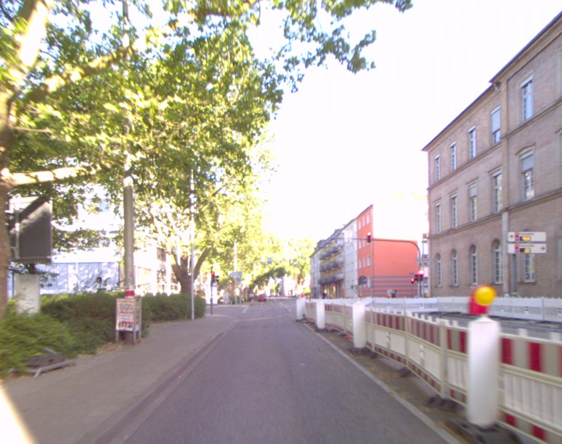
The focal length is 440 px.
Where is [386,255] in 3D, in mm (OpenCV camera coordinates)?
(12840, 4427, 54335)

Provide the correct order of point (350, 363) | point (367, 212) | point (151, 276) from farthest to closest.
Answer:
point (151, 276) → point (367, 212) → point (350, 363)

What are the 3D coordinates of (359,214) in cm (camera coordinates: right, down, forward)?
(1080, -59, 6271)

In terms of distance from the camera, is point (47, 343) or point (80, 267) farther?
point (80, 267)

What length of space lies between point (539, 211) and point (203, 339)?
59.5ft

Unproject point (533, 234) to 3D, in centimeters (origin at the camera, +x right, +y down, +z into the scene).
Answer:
(1185, 75, 2128)

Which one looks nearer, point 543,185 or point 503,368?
point 503,368

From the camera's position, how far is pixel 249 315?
30505 mm

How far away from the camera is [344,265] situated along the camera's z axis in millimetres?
75873

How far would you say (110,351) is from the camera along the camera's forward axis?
1070 cm

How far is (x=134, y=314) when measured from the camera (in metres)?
11.2

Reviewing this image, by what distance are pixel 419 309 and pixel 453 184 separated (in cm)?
1029

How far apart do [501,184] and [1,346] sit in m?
27.5

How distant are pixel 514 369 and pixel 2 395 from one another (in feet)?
22.3

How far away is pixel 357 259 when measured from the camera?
6450cm

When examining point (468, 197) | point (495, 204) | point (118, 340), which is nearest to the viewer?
point (118, 340)

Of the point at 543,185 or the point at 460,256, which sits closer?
the point at 543,185

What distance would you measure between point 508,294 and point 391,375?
625 inches

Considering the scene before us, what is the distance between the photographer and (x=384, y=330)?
8.61 meters

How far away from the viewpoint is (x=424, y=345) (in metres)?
6.10

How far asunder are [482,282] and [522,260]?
496 centimetres

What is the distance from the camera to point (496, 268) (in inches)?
1073

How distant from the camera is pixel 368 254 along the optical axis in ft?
189
